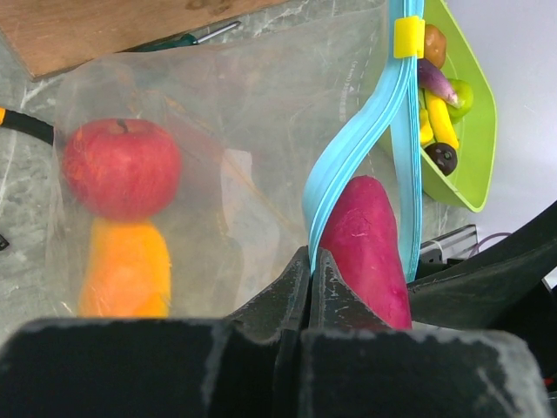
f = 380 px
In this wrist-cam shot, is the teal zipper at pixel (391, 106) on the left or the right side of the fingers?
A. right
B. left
A. right
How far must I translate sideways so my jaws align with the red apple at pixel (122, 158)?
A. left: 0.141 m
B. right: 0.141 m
A. left: 0.141 m
